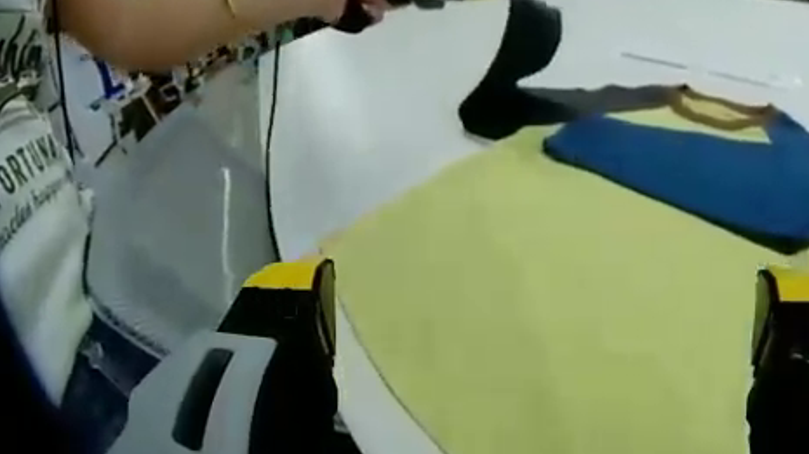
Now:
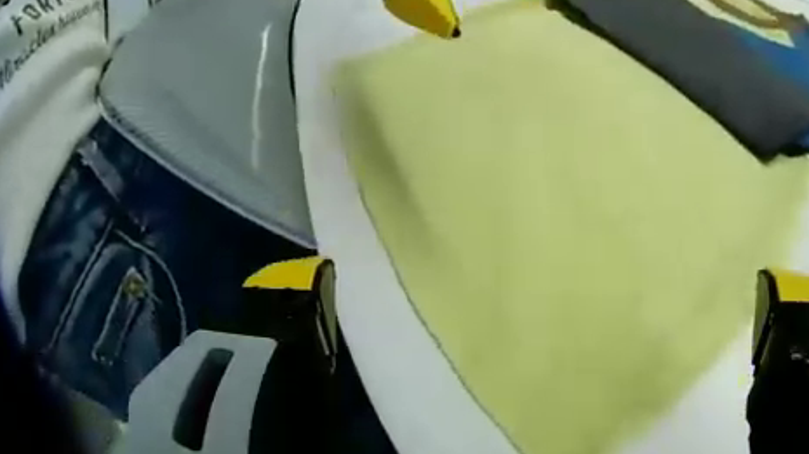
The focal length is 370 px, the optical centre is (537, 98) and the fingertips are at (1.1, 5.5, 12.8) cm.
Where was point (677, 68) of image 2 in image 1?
[668, 190]
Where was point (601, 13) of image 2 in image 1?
[580, 149]
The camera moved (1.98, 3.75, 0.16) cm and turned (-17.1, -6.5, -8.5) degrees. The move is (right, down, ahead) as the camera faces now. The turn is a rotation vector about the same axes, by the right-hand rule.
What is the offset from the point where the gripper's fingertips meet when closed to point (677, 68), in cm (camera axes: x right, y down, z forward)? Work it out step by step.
Same point in image 1: (668, 190)
Lens distortion: too large to triangulate
Estimated depth ≈ 28.2 cm
Right of the camera ≈ 11.2 cm
Down from the camera ≈ -2.4 cm
From the fingertips = (right, down, depth) - fingertips = (11.2, -2.4, 28.2) - (1.1, 5.5, 12.8) = (10.1, -7.9, 15.4) cm
Between the fingers? no
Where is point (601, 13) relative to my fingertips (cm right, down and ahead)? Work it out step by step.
Same point in image 1: (580, 149)
Lens distortion: too large to triangulate
Estimated depth ≈ 34.9 cm
Right of the camera ≈ 6.1 cm
Down from the camera ≈ -8.3 cm
From the fingertips = (right, down, depth) - fingertips = (6.1, -8.3, 34.9) - (1.1, 5.5, 12.8) = (5.0, -13.8, 22.1) cm
Between the fingers? no
